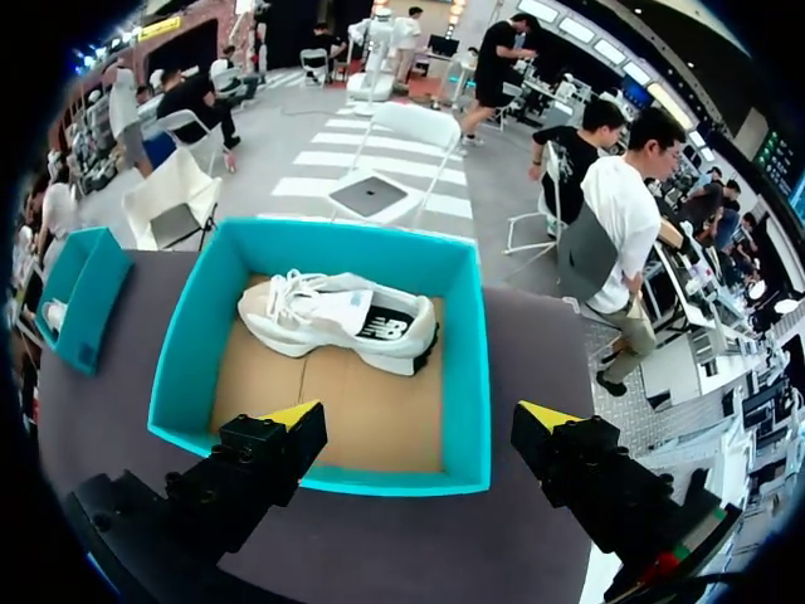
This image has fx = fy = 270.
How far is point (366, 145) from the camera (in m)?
2.093
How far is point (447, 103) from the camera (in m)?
3.298
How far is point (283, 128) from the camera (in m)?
2.113
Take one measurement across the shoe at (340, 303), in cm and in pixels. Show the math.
Physical size ~ 9.1 cm
Opposite edges: (333, 346), (346, 272)
Apparent size = sqrt((346 - 333)**2 + (346 - 272)**2) = 75 px
